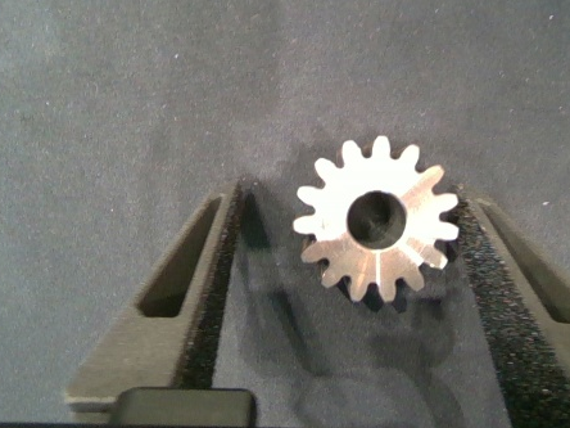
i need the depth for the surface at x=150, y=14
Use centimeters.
13.0 centimeters.
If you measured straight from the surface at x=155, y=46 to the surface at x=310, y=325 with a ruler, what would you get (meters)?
0.101 meters.
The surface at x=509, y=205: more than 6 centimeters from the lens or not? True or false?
True.
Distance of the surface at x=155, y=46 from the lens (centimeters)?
13.1 centimeters.
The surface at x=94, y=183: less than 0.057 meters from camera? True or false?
False.
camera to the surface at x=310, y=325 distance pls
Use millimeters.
136 millimeters.
